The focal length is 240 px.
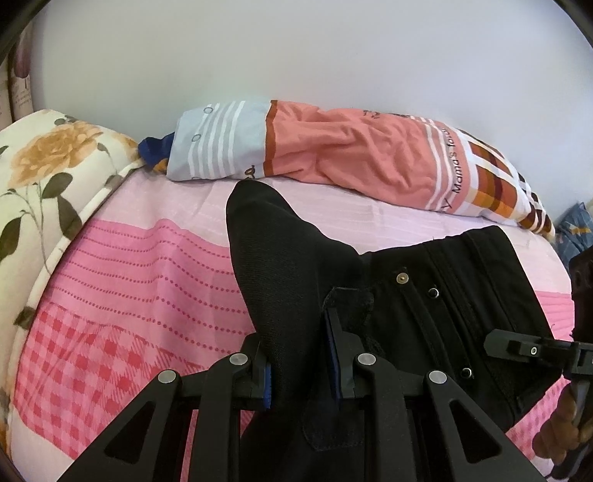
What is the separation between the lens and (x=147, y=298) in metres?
0.18

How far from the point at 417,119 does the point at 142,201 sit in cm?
48.8

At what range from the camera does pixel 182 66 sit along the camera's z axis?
322 millimetres

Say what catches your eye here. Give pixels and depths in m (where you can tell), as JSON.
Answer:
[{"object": "floral pillow", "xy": [38, 172]}, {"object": "black pants", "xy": [435, 299], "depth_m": 0.147}, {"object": "orange pillow", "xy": [350, 153], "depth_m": 0.325}, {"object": "pink bed", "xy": [154, 284], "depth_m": 0.183}]

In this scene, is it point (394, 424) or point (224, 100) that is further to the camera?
point (224, 100)

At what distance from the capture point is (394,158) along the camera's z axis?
330 mm

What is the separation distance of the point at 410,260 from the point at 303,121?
0.878ft

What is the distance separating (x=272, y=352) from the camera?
0.09 m

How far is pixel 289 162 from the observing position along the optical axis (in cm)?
33.4

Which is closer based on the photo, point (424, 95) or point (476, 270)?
point (476, 270)

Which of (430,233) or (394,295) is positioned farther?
(430,233)

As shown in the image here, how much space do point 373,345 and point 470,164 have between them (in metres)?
0.38

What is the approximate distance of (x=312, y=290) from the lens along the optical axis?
0.405 feet

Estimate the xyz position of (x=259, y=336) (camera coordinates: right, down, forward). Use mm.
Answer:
(-16, 41, 96)

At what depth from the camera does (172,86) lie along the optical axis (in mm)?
349

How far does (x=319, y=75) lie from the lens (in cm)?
35.1

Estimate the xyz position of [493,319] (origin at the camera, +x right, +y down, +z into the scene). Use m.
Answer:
(0.146, 0.056, 0.122)

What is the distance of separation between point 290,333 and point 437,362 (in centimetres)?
10.0
